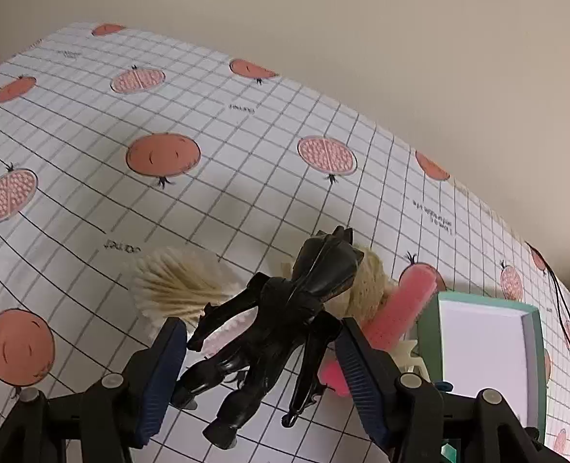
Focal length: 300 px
Question: I need to know: is the spot at (47, 363) nearer the camera than the spot at (62, 169) is?
(A) No (B) Yes
Answer: B

Question: dist the spot at (261, 260) to the spot at (210, 33)?
(A) 407 millimetres (B) 598 millimetres (C) 881 millimetres (D) 276 millimetres
Answer: A

Question: I'd like the distance from the camera to the spot at (376, 292).
(A) 194 millimetres (B) 354 millimetres
Answer: A

Question: Give an estimate of the distance between the spot at (296, 455) and the spot at (62, 169).
(A) 1184 millimetres (B) 612 millimetres (C) 316 millimetres (D) 2292 millimetres
Answer: C

